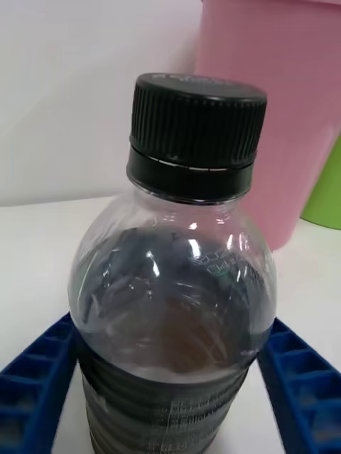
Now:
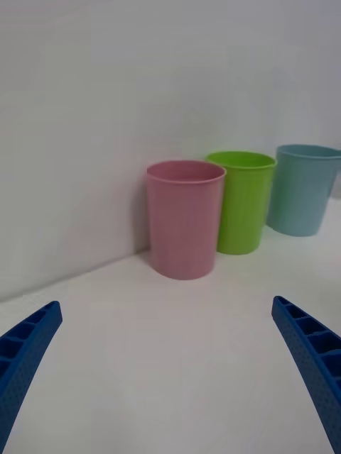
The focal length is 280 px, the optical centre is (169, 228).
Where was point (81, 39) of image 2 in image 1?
out of view
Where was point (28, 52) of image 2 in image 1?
out of view
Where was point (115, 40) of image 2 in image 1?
out of view
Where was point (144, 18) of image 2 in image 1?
out of view
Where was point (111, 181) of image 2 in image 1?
[129, 33]
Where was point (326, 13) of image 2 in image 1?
out of view
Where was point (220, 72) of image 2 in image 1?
out of view
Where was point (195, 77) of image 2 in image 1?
out of view
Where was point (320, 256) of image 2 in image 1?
out of view
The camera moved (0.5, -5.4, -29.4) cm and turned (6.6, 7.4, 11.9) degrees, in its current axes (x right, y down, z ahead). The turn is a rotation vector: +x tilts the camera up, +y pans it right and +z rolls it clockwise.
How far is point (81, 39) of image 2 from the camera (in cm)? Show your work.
Same point in image 1: out of view, so can't triangulate
Estimated depth ≈ 46.9 cm
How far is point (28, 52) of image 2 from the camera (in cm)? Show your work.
Same point in image 1: out of view, so can't triangulate
Estimated depth ≈ 43.5 cm
